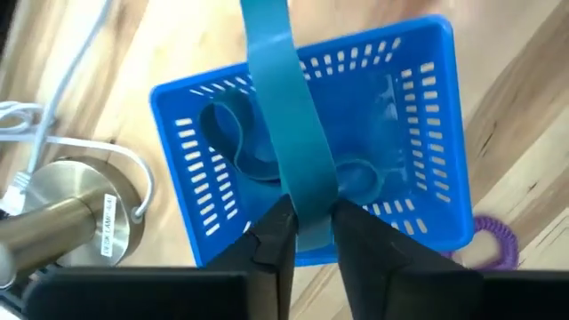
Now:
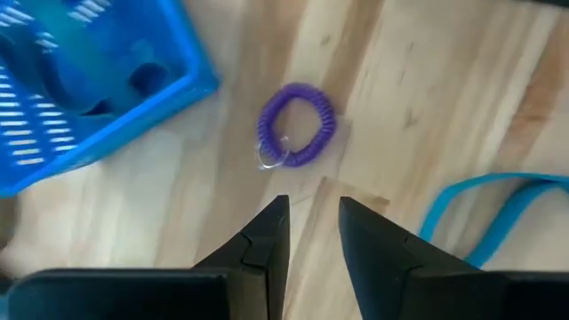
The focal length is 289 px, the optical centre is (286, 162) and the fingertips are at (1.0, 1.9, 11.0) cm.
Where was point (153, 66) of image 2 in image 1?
[368, 167]
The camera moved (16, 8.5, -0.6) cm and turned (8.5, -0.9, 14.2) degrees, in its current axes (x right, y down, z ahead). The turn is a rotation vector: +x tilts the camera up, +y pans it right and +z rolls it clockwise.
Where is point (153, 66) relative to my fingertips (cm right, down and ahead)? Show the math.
Match in image 1: (368, 167)
Lens distortion: small
Without the rotation = (368, 167) rotated by (-8.5, 0.9, -14.2) degrees = (378, 189)
Disparity in x = 378 - 153 = 225 px
Pixels from centre = 378 - 286 = 92 px
Depth = (focal length * move right - pixels from centre * move ahead) / disparity = (289 * 16 - 92 * (-0.6)) / 225 = (4624 - (-55.2)) / 225 = 4679.2 / 225 = 20.8 cm
Right of the camera: about -9.7 cm
Down from the camera: about -7.0 cm
From the fingertips = (right, down, depth) - fingertips = (-9.7, -7.0, 20.8) - (1.0, 1.9, 11.0) = (-10.7, -8.9, 9.8) cm
Is that point where the fingertips would close? no
